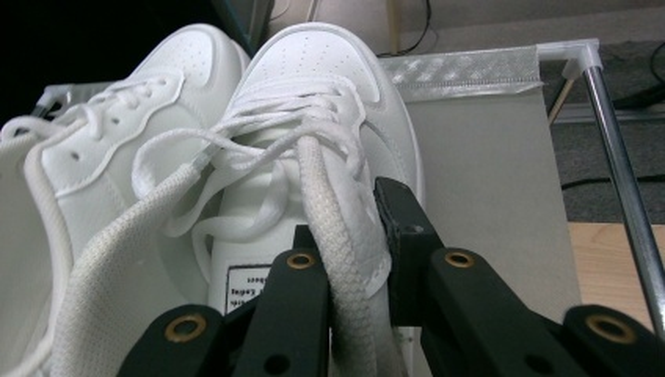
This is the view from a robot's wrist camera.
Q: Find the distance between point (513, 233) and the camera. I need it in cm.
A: approximately 18.0 cm
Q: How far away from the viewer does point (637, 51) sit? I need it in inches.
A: approximately 43.2 in
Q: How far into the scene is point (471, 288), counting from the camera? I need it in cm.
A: approximately 6.3 cm
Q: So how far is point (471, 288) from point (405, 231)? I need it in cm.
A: approximately 2.0 cm
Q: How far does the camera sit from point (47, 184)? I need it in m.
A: approximately 0.129 m
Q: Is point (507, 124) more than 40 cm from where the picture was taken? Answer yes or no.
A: no
